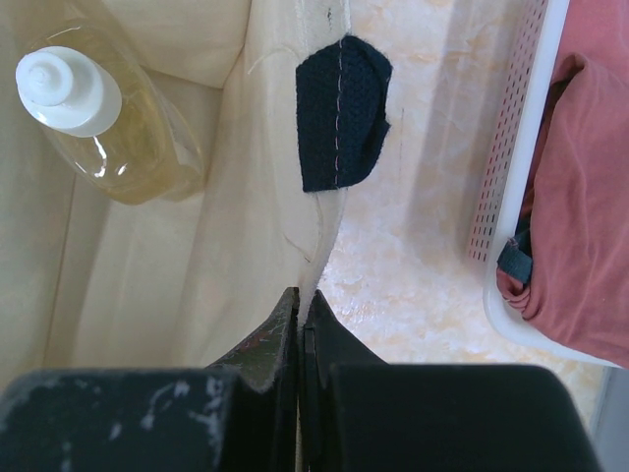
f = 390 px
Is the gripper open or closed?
Closed, pinching the fabric edge
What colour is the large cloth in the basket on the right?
Dusty pinkish red
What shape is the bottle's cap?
The cap is round, with a smaller round knob on top.
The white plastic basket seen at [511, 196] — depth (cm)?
25.6
